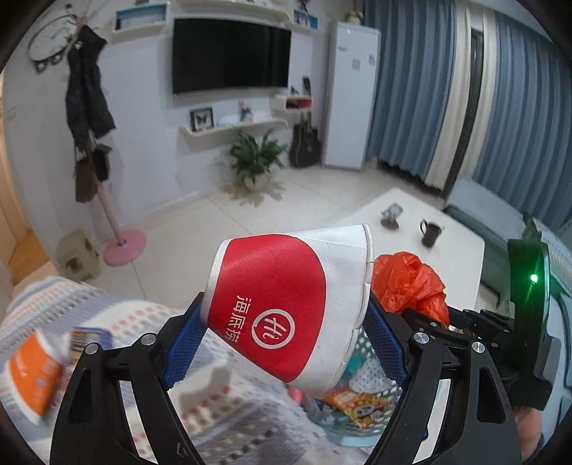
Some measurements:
In this picture, how far from the camera is the spot at pixel (267, 66)? -> Roughly 1.49 metres
Do you think the spot at pixel (154, 258) or the spot at pixel (195, 320) is closer to the camera? -> The spot at pixel (195, 320)
whats closer to the camera the spot at pixel (325, 159) or the spot at pixel (193, 162) -> The spot at pixel (193, 162)
Tell me which of the spot at pixel (111, 302) and the spot at pixel (167, 186) is more distant from the lens. -> The spot at pixel (167, 186)
